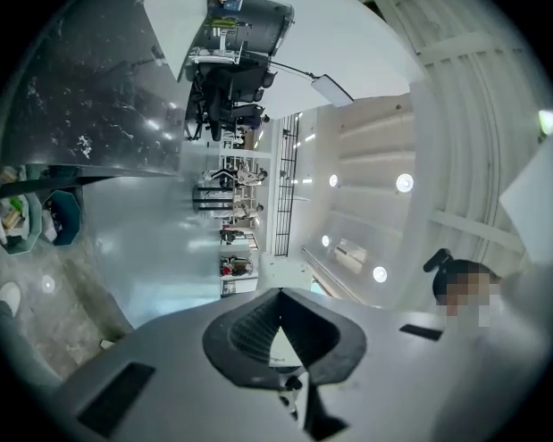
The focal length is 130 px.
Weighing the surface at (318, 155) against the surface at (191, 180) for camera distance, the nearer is the surface at (191, 180).
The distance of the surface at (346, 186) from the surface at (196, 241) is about 6.67 meters.
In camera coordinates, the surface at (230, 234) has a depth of 7.94 meters.
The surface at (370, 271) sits 4.57 meters from the camera.
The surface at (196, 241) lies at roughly 2.57 meters from the camera.
